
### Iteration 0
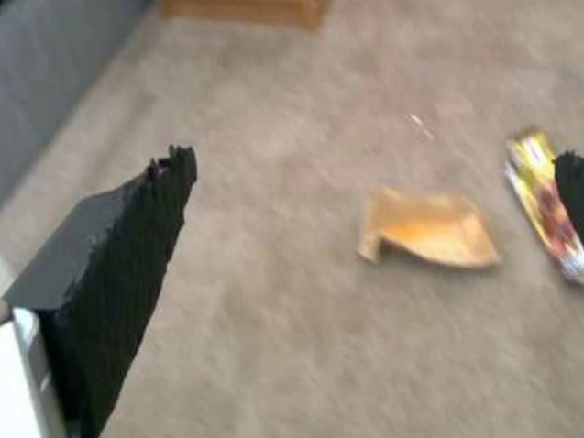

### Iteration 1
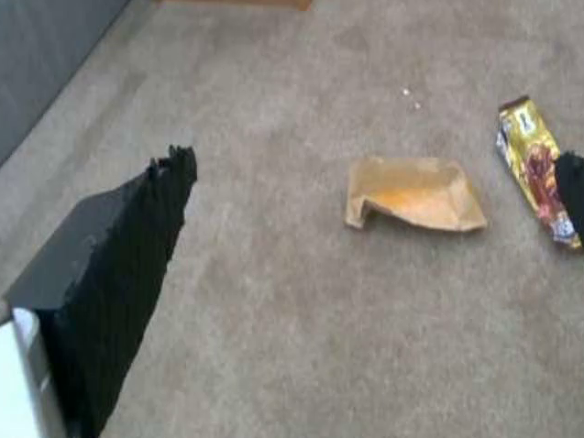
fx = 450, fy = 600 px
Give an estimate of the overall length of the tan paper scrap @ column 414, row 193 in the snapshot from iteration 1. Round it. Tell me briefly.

16 cm.

